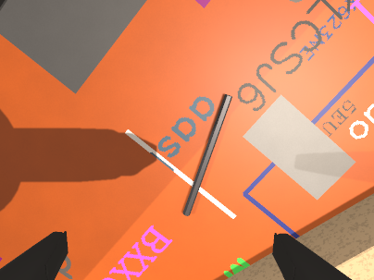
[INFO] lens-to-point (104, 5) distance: 19.5cm
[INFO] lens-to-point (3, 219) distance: 22.3cm
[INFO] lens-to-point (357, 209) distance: 22.7cm
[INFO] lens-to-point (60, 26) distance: 19.6cm
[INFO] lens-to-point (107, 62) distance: 20.2cm
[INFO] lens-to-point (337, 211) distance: 23.4cm
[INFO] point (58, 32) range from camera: 19.7cm
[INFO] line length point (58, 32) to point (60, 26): 0.4cm
